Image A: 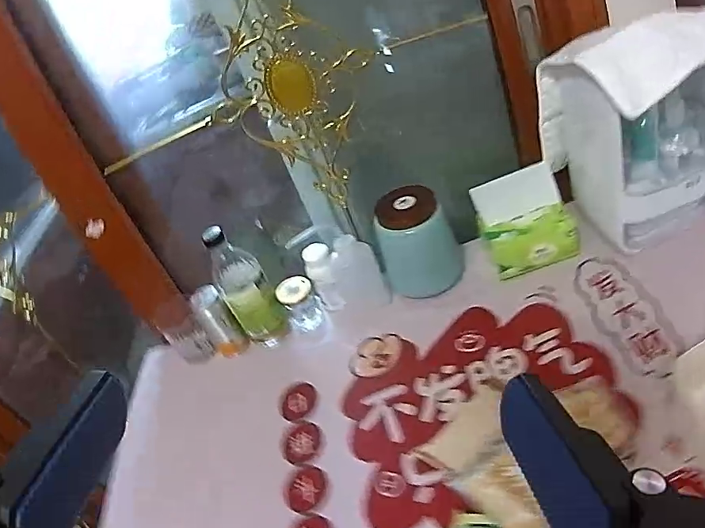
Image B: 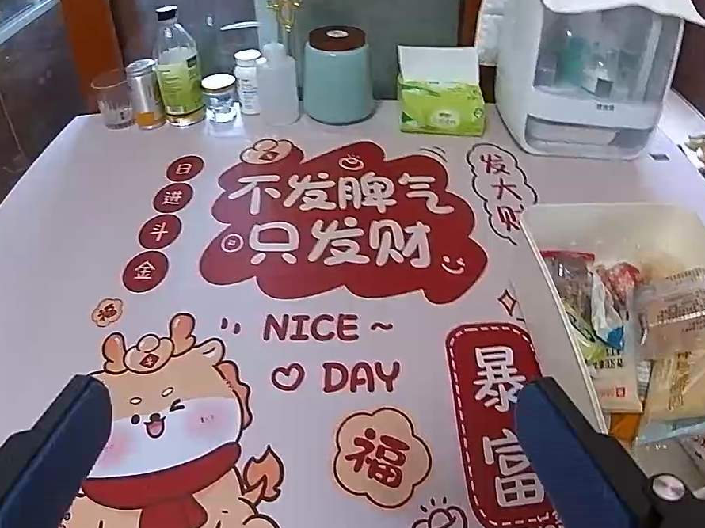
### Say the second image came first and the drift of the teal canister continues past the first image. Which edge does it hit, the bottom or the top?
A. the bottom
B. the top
A

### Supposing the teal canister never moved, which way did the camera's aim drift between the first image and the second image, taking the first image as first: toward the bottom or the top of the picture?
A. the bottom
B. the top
A

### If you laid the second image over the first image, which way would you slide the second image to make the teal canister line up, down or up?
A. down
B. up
A

